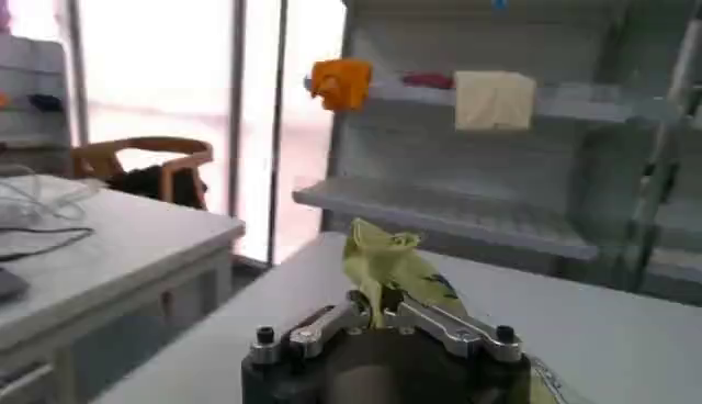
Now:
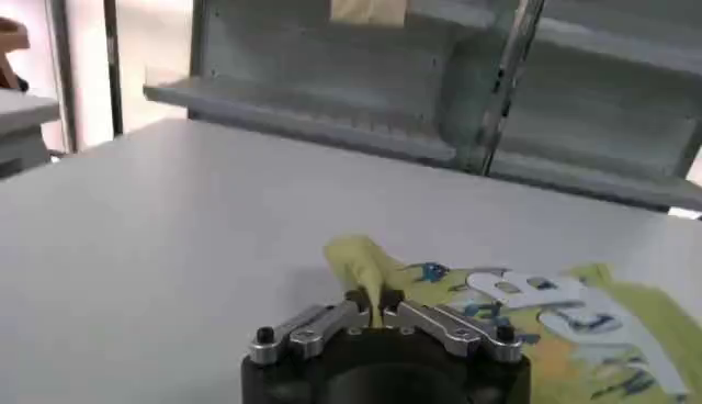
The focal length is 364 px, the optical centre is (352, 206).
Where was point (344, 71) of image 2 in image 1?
[467, 167]
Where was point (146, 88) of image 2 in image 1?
[294, 194]
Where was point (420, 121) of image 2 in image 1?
[552, 215]
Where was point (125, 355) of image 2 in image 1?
out of view
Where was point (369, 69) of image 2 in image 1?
[492, 164]
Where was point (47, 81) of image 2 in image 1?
[220, 184]
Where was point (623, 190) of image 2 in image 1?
out of view
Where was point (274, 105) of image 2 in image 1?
[401, 204]
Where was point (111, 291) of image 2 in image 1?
out of view
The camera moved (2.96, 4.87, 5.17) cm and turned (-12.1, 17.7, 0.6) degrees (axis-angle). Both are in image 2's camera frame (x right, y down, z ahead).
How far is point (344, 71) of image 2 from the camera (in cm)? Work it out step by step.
Match in image 1: (467, 167)
Lens distortion: small
With the camera's turn undone = (467, 167) rotated by (12.1, -17.7, -0.6) degrees = (352, 89)
Disparity in y = 89 − 71 = 18 px
Pixels from centre = 89 − 206 = -117 px
Depth = (focal length × move down − pixels from centre × move ahead) / disparity = (364 × 4.87 − (-117) × 5.17) / 18 = (1772.68 − (-604.89)) / 18 = 2377.57 / 18 = 132.1 cm
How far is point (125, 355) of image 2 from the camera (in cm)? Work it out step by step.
Match in image 1: out of view, so can't triangulate
Estimated depth ≈ 17.9 cm
